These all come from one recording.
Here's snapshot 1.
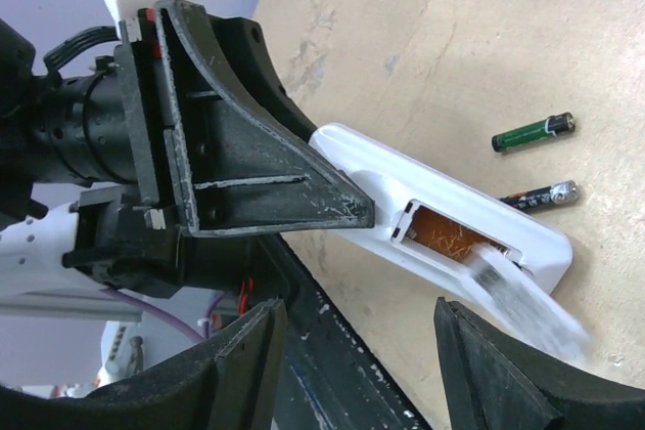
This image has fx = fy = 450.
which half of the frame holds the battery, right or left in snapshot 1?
Right
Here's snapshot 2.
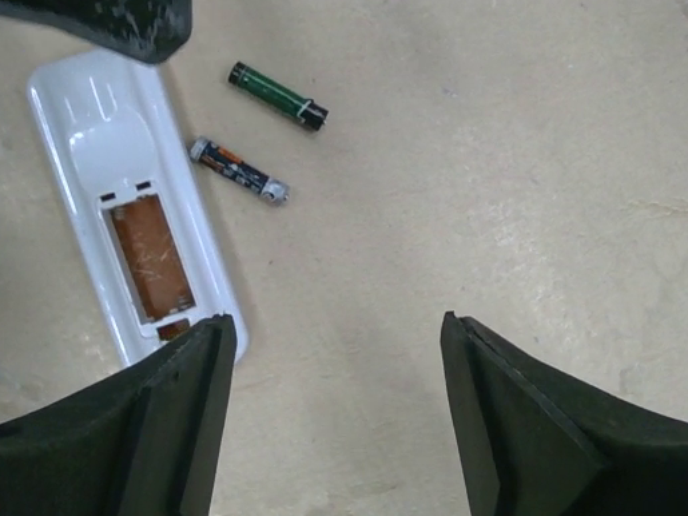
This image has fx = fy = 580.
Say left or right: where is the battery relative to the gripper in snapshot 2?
Left
